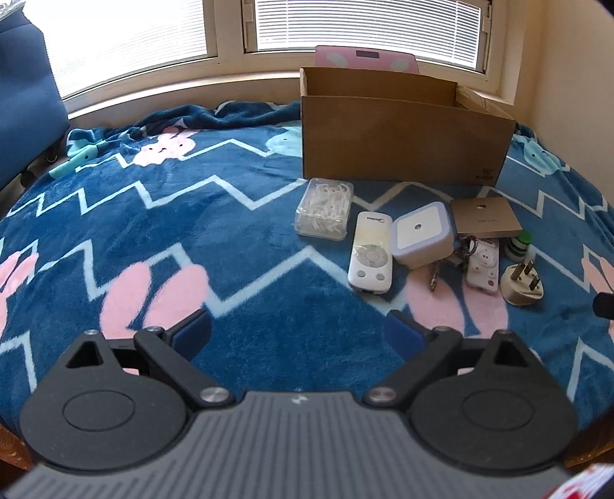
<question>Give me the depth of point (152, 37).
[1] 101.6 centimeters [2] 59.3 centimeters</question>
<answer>[2]</answer>
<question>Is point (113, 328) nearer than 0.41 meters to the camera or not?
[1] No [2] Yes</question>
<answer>[2]</answer>
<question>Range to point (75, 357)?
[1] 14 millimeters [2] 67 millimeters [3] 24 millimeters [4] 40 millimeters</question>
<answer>[2]</answer>
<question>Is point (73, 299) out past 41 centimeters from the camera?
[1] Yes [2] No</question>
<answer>[2]</answer>
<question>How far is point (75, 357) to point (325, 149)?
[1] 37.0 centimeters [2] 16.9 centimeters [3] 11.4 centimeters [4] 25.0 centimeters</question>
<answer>[1]</answer>
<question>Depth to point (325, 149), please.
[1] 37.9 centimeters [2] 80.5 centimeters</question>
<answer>[1]</answer>
